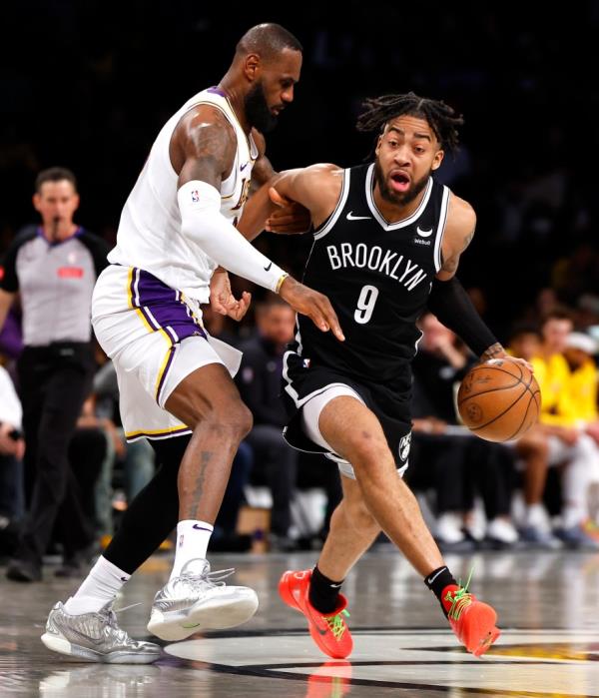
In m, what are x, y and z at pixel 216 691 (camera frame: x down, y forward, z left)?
(0.93, 7.65, 0.23)

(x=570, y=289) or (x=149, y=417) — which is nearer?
(x=149, y=417)

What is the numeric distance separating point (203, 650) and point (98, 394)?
9.09 metres

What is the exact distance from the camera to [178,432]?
9.03 m

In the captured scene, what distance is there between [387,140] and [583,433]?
14.1 meters

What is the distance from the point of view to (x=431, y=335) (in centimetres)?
2170

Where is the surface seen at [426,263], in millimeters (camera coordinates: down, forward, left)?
(-299, 9797, -443)

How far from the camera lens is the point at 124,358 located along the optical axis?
8.96 m

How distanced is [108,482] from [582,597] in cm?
480

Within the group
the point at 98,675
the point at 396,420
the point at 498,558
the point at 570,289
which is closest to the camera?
the point at 98,675

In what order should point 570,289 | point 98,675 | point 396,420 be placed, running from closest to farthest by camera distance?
point 98,675 → point 396,420 → point 570,289

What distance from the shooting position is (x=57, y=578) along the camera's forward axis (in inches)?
593

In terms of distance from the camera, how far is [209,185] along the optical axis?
28.0 feet

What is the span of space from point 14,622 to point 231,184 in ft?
8.87

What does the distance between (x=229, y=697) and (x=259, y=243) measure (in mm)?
19078

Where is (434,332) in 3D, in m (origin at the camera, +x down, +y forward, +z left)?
(-0.13, 21.62, -1.04)

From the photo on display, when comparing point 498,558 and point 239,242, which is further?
point 498,558

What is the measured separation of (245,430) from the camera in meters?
8.66

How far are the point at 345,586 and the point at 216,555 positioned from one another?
4246mm

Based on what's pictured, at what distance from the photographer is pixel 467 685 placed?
26.7ft

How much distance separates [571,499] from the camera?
922 inches

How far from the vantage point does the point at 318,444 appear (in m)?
9.62

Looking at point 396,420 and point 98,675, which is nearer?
point 98,675
